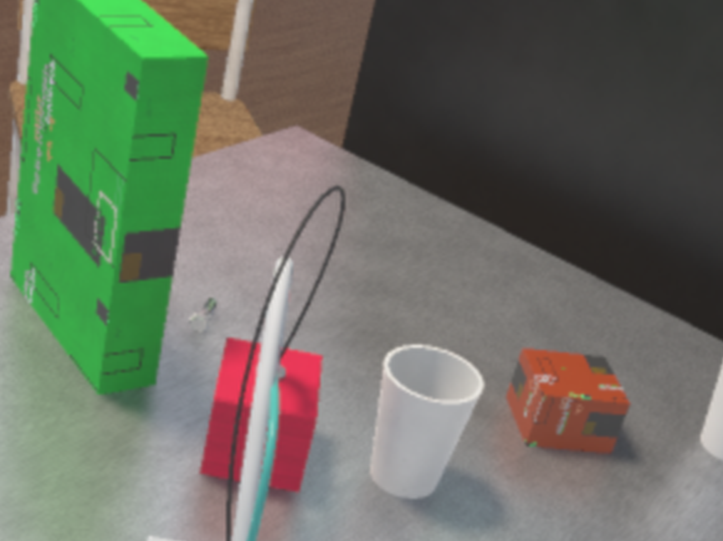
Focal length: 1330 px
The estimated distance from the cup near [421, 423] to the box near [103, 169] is 308 millimeters.
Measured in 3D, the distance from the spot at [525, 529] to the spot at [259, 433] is 276 millimeters.
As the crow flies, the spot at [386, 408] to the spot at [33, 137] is 377 millimeters.
